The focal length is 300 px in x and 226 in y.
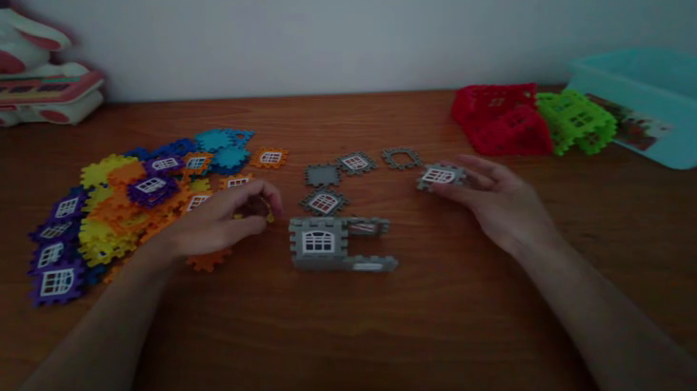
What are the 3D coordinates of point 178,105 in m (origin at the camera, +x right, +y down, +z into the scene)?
(-0.370, -0.252, 0.560)

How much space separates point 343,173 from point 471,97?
27.7 cm

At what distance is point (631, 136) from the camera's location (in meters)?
0.474

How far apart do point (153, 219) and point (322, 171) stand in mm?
237

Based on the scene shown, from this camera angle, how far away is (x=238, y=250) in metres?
0.359

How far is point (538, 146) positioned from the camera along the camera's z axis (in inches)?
18.29

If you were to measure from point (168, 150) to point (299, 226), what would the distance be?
32.9 centimetres

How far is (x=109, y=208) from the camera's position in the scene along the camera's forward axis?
351mm

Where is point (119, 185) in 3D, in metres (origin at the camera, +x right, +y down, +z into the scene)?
(-0.311, -0.013, 0.369)

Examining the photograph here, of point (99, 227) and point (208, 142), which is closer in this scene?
point (99, 227)

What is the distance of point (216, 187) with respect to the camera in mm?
412

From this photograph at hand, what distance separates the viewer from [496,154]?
0.480 metres

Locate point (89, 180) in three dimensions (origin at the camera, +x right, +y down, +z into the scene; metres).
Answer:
(-0.381, -0.024, 0.389)

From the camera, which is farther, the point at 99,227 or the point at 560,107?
the point at 560,107

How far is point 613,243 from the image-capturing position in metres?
0.399

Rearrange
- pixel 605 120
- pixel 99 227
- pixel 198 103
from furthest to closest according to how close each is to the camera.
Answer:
pixel 198 103 > pixel 605 120 > pixel 99 227

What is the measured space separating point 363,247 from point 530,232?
0.535 feet

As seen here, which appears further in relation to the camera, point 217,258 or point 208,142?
point 208,142

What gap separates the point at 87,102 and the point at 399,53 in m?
0.827

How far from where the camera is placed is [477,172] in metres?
0.383

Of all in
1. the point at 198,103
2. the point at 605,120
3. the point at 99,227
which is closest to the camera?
the point at 99,227

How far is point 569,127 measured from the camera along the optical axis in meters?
0.442

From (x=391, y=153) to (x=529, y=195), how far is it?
20.0 centimetres
